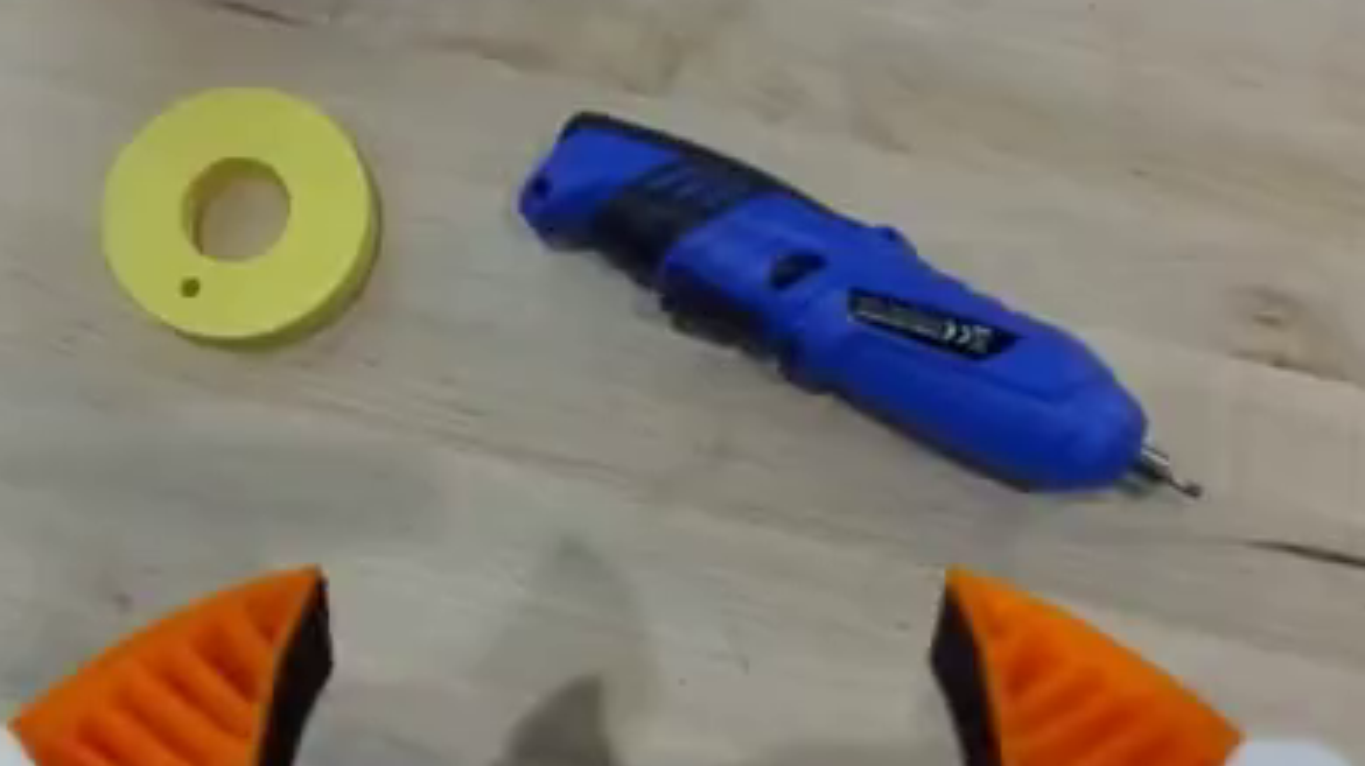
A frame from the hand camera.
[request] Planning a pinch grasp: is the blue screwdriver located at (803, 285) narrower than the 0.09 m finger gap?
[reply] Yes.
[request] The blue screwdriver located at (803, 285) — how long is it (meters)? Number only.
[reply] 0.223
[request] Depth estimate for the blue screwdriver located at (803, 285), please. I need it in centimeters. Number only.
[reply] 39.0
